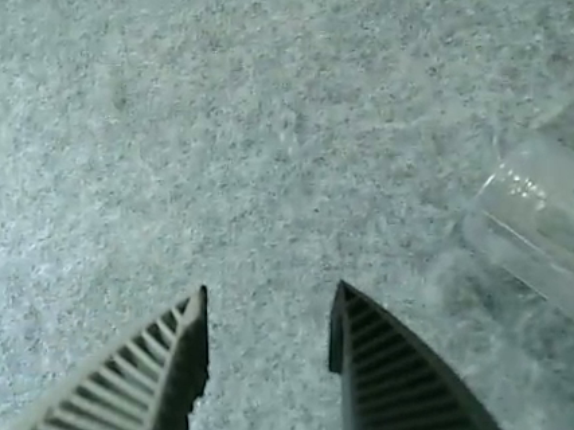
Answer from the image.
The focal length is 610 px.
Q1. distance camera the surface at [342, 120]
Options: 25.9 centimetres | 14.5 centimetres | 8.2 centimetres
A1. 25.9 centimetres

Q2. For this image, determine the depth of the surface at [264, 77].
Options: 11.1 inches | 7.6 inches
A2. 11.1 inches

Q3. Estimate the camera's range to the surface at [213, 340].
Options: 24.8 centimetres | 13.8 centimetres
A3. 24.8 centimetres

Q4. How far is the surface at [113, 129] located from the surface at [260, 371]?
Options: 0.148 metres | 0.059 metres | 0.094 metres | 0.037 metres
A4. 0.148 metres

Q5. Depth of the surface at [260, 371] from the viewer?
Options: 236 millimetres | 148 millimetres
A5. 236 millimetres

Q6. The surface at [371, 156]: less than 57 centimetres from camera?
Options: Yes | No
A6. Yes

